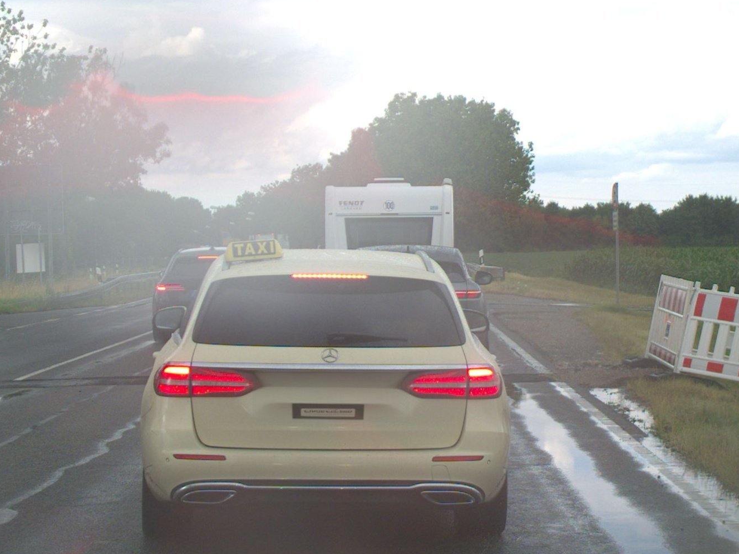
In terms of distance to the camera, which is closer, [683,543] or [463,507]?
[463,507]

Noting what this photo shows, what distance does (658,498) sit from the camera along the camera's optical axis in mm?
11504

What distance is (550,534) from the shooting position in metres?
9.95

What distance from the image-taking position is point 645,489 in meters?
11.7

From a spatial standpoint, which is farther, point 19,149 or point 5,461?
point 19,149

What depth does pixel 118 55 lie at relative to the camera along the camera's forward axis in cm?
7356

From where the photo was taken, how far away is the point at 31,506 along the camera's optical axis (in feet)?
36.2

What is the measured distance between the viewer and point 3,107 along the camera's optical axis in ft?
231

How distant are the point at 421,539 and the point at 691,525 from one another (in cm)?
228

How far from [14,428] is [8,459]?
2.60m

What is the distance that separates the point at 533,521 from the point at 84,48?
63.8m

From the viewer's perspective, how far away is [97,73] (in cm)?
7356

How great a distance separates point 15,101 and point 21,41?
3.26 metres

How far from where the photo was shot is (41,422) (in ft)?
53.6

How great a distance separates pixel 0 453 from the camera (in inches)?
542

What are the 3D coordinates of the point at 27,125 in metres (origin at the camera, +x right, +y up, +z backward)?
(-13.55, 5.96, -75.59)

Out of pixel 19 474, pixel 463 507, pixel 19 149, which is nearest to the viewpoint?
pixel 463 507

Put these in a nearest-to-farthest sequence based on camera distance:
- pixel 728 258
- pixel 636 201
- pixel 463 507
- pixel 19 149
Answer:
pixel 463 507 → pixel 636 201 → pixel 728 258 → pixel 19 149

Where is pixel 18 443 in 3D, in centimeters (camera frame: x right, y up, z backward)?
(-270, -127, -1466)

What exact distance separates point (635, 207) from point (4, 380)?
23.5 m

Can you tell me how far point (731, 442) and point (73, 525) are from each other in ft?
17.4

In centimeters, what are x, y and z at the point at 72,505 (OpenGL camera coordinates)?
(-173, -132, -1109)
